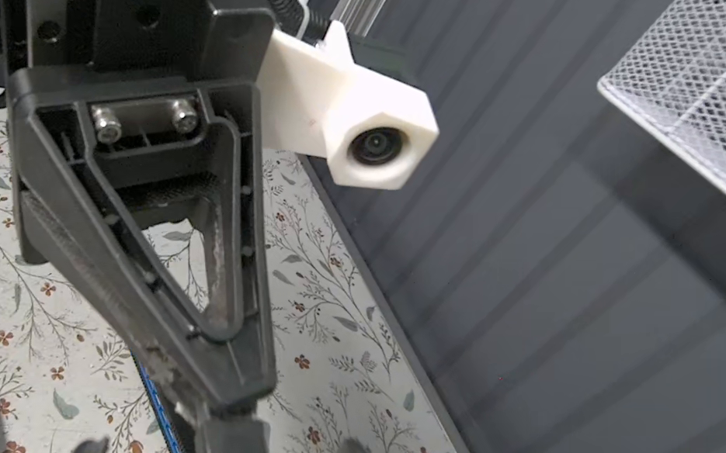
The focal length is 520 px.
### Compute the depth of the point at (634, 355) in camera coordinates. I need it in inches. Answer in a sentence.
From where the picture was taken, the point at (634, 355) is about 21.4 inches away.

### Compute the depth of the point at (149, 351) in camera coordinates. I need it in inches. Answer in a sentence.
From where the picture was taken, the point at (149, 351) is about 4.7 inches away.

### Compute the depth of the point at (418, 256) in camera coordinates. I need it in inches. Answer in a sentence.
From where the picture was taken, the point at (418, 256) is about 28.6 inches away.

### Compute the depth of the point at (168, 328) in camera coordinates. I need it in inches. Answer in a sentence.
From where the picture was taken, the point at (168, 328) is about 4.4 inches away.

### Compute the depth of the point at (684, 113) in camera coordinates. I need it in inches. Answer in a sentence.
From where the picture was taken, the point at (684, 113) is about 15.5 inches away.

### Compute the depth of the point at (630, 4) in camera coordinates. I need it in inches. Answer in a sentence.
From where the picture was taken, the point at (630, 4) is about 21.8 inches away.

